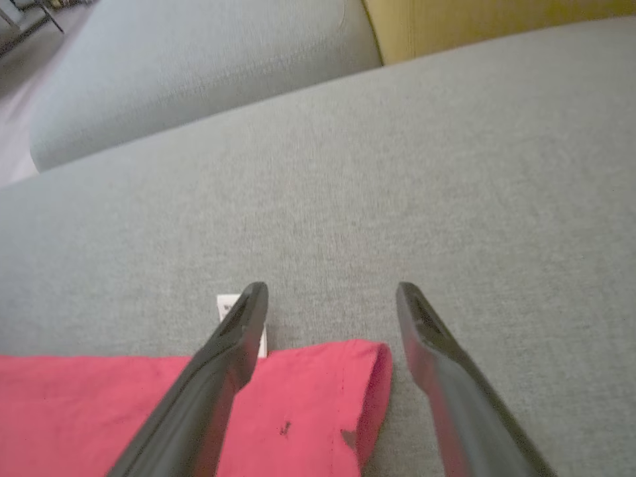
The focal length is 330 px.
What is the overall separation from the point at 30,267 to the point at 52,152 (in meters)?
0.332

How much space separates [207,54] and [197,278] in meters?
0.373

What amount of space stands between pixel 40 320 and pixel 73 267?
0.139 feet

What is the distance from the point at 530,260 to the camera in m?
0.158

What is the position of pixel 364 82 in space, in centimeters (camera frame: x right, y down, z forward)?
(4.1, -13.6, 29.6)

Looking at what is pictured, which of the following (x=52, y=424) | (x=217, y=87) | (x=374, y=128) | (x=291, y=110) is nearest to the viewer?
(x=52, y=424)

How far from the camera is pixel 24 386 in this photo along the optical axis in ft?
0.608

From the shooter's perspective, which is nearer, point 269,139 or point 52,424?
point 52,424

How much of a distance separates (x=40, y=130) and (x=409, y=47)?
21.37 inches

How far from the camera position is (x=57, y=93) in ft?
1.723

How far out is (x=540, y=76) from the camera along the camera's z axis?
0.237 meters

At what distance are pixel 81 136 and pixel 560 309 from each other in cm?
59.8

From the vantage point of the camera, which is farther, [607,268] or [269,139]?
[269,139]

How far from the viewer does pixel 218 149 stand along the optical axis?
0.283m

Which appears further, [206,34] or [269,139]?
[206,34]

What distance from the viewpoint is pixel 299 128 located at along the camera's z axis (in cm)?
27.1

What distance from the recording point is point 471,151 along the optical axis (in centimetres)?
20.6

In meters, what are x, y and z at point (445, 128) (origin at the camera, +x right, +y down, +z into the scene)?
(0.086, -0.074, 0.224)

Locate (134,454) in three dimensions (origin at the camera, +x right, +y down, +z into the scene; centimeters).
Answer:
(-3.2, 3.8, 5.5)

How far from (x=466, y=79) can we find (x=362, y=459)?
10.49 inches

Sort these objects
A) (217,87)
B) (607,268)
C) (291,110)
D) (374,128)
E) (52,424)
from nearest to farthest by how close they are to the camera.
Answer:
(607,268), (52,424), (374,128), (291,110), (217,87)

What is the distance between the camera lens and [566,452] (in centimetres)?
11.5

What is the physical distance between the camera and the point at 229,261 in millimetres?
205
